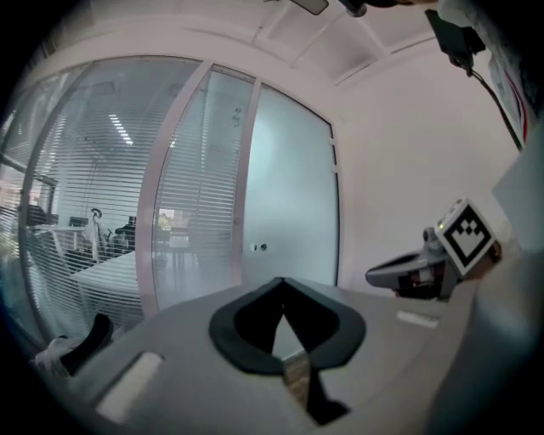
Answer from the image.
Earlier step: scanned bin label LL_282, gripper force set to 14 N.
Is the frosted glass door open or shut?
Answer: Looks shut.
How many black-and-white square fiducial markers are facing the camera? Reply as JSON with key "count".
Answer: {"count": 1}
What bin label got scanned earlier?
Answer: The scanned bin label was LL_282.
Between the point at column 245, row 229 and the point at column 376, row 206, what's closest to the camera? Tell me briefly.
Answer: The point at column 245, row 229 sits closer.
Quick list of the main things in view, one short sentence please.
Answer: There's a grey surface, black gripper fingers, a device with a black-and-white marker, a glass partition with blinds, a frosted glass door and a white wall.
